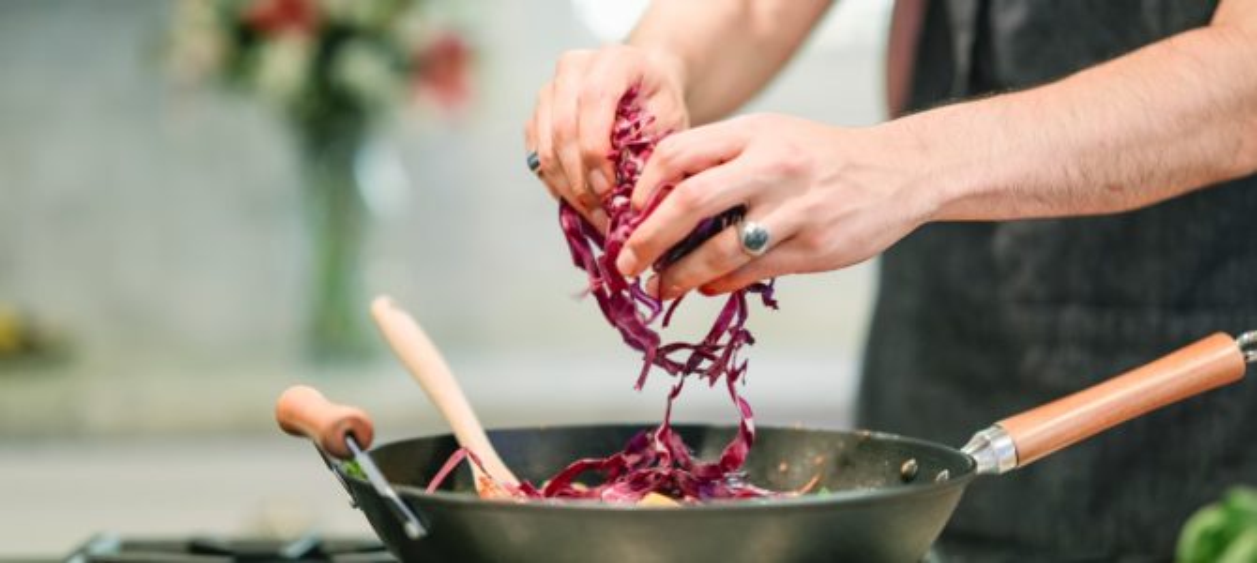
How long is the wok rim? No need to be exact. Tell me briefly.
At its longest, the wok rim measures roughly 0.3 metres.
Given the wok rim and the wooden spoon, return the one farther from the camera. Use a full sentence.
Seen from the camera, of the wok rim and the wooden spoon the further one is the wooden spoon.
